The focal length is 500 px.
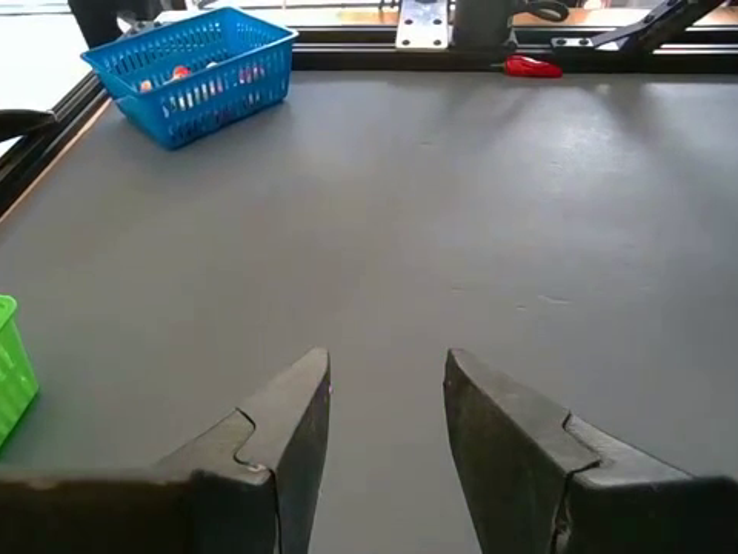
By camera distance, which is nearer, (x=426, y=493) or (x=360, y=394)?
(x=426, y=493)

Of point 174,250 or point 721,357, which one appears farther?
point 174,250

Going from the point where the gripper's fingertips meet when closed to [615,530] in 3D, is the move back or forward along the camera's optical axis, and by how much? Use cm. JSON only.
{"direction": "back", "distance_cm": 5.9}

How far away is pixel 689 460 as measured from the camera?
0.222 meters

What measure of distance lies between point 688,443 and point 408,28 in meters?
0.450

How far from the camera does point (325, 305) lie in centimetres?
28.7

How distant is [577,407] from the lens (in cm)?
24.0

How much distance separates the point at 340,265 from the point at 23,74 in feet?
10.208

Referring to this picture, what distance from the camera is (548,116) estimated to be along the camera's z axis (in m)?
0.428

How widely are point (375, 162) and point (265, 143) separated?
0.317ft

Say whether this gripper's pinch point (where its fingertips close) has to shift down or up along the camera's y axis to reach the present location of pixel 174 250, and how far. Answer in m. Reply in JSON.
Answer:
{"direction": "up", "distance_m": 0.038}

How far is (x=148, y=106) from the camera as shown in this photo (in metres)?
0.369

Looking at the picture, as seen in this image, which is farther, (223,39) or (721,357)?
(223,39)

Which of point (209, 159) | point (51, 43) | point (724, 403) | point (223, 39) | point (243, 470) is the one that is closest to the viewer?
point (243, 470)

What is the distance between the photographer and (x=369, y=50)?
19.46 inches

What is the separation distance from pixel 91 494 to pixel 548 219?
0.336 metres

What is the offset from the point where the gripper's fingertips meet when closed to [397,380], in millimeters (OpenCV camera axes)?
(9, 32, 141)

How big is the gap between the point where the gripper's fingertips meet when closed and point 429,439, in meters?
0.134

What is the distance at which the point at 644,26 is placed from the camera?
1.508 ft

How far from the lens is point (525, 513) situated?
0.070 m

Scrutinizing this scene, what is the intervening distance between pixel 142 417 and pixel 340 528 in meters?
0.111

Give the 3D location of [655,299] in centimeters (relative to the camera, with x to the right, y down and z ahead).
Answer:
(16.1, 1.3, 28.6)

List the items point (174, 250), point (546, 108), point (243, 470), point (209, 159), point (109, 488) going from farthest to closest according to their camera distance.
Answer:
point (546, 108) → point (209, 159) → point (174, 250) → point (243, 470) → point (109, 488)

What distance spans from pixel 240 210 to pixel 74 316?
0.415ft

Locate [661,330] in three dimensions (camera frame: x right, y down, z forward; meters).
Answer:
(0.156, 0.028, 0.270)

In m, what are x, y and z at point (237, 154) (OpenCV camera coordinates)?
(-0.107, -0.099, 0.399)

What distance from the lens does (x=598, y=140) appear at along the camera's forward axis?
0.400 m
